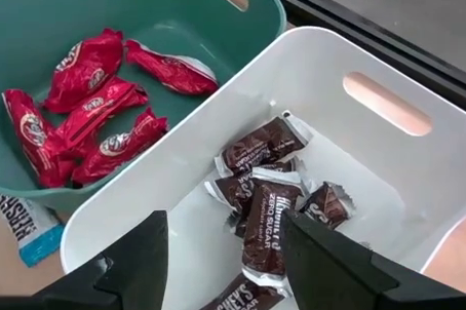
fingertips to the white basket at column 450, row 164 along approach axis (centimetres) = 7.7
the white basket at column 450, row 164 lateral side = right
